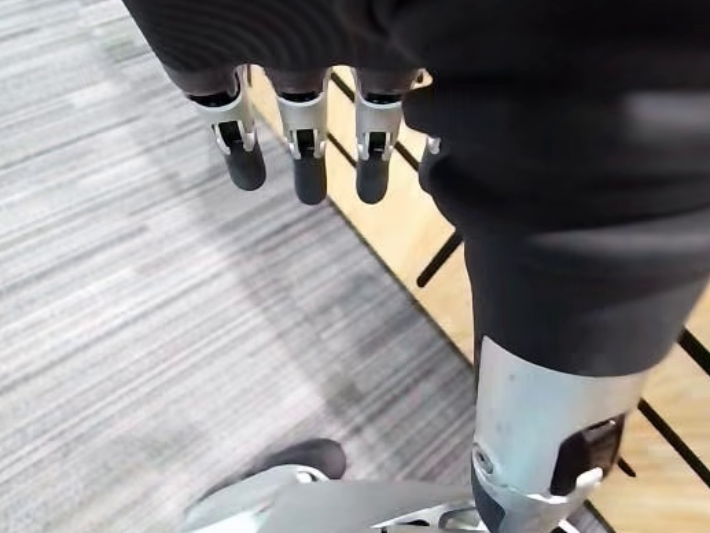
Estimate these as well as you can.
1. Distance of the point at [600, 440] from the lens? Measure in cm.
roughly 7.9 cm
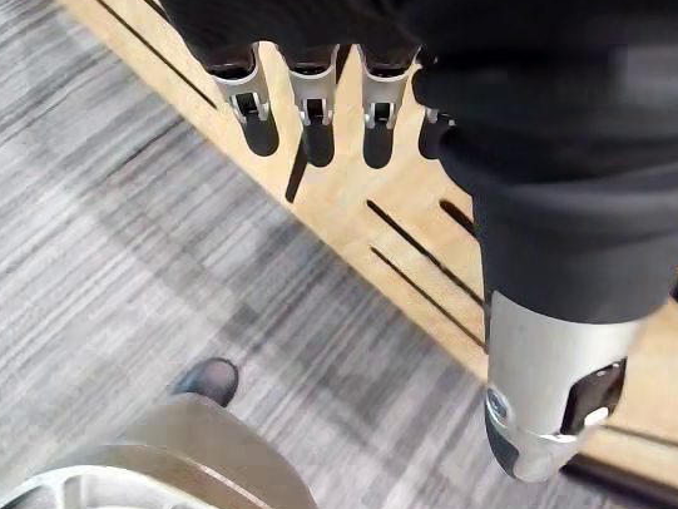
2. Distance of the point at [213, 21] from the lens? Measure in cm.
roughly 8.4 cm
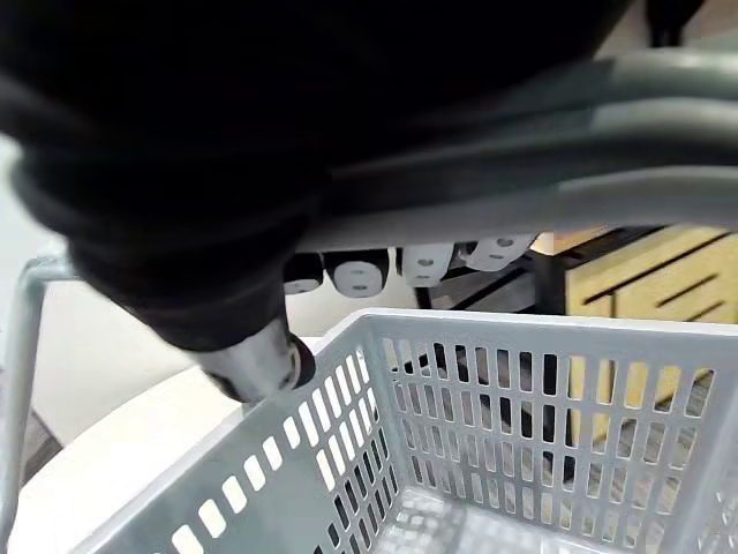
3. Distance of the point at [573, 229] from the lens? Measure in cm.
roughly 6.3 cm
